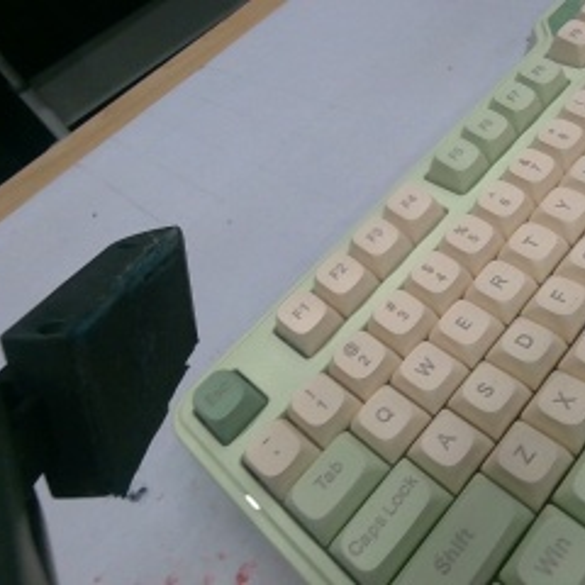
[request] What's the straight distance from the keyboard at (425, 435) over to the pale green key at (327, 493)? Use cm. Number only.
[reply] 3
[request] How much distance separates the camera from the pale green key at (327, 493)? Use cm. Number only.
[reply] 14
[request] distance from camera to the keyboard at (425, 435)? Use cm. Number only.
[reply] 15
